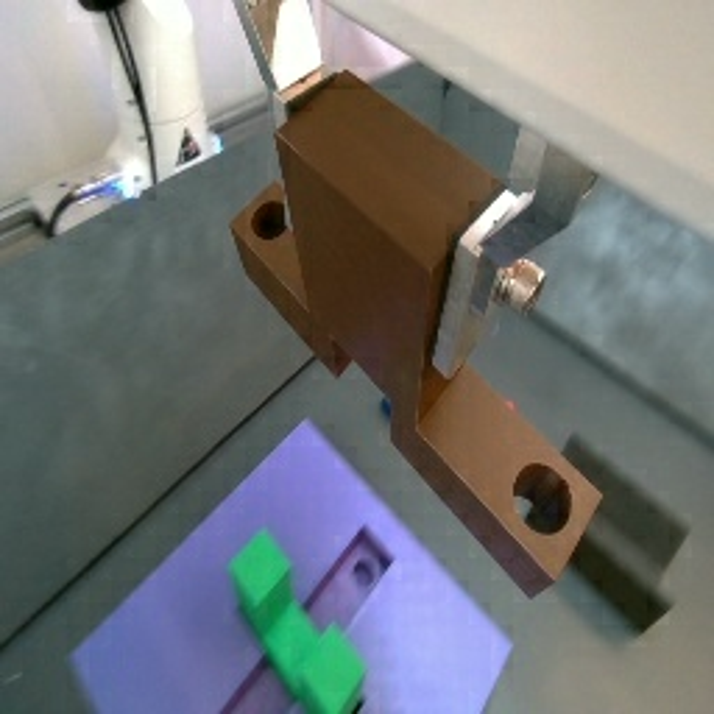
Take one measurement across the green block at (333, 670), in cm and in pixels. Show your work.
Real size: about 3.7 cm
Opposite edges: (302, 667), (363, 673)
Apparent size = sqrt((363 - 302)^2 + (673 - 667)^2) = 61 px
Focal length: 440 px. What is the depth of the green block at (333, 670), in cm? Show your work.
Distance from the camera = focal length * real size / apparent size = 440 * 3.7 / 61 = 26.7 cm
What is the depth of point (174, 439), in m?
0.437
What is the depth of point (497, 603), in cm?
39.9
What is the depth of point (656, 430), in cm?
51.9
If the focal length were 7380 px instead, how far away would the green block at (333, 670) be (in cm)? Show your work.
Distance from the camera = focal length * real size / apparent size = 7380 * 3.7 / 61 = 447.6 cm
